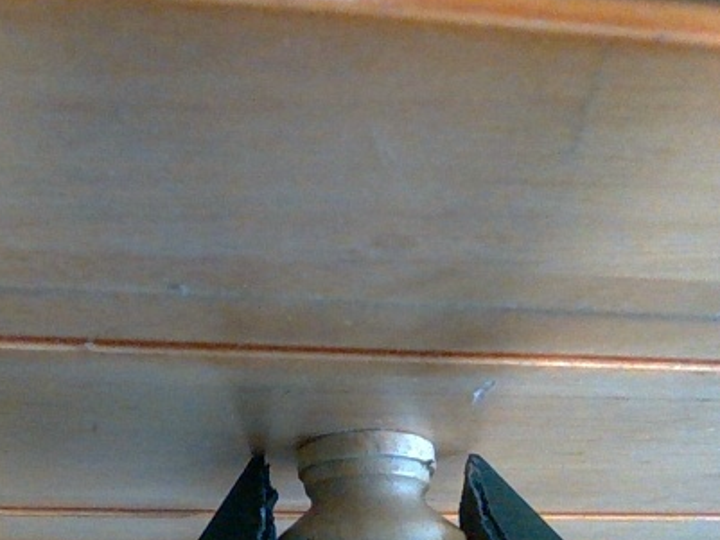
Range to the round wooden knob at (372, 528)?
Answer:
8.2 cm.
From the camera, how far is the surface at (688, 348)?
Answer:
7.2 cm.
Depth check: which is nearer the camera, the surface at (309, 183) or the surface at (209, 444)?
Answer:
The surface at (309, 183).
